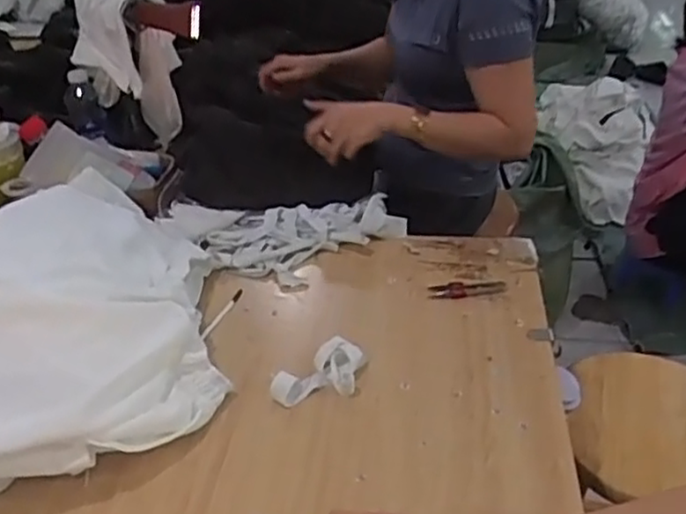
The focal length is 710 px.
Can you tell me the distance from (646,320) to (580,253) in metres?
0.36

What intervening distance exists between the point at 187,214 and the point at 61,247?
0.25 m

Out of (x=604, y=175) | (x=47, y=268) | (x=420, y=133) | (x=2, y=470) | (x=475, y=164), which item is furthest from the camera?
(x=604, y=175)

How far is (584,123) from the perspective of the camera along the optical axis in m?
2.22

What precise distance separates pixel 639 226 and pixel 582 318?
1.005 ft

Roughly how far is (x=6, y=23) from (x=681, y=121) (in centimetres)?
166.3

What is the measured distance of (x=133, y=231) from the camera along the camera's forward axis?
3.024 ft

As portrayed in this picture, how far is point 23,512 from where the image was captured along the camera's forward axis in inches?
27.06

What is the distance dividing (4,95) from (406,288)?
2.689ft

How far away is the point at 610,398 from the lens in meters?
1.00

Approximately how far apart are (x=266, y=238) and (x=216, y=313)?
0.456ft

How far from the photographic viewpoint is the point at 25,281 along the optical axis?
29.35 inches

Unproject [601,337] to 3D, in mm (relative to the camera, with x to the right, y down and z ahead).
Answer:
(685, 213, 1867)

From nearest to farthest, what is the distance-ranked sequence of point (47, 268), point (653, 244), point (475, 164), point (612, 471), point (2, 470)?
point (2, 470)
point (47, 268)
point (612, 471)
point (475, 164)
point (653, 244)

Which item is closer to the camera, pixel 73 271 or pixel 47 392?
pixel 47 392

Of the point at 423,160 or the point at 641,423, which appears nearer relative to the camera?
the point at 641,423

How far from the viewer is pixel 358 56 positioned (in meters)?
1.25

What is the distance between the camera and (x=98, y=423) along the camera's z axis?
26.58 inches

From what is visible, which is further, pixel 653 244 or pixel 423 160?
pixel 653 244

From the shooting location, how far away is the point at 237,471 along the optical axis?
713 millimetres

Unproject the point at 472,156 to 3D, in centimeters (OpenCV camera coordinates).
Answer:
(20.4, -15.9, 111.4)

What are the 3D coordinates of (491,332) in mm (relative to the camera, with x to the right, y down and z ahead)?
(181, 92, 860)

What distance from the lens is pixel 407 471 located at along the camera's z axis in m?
0.71
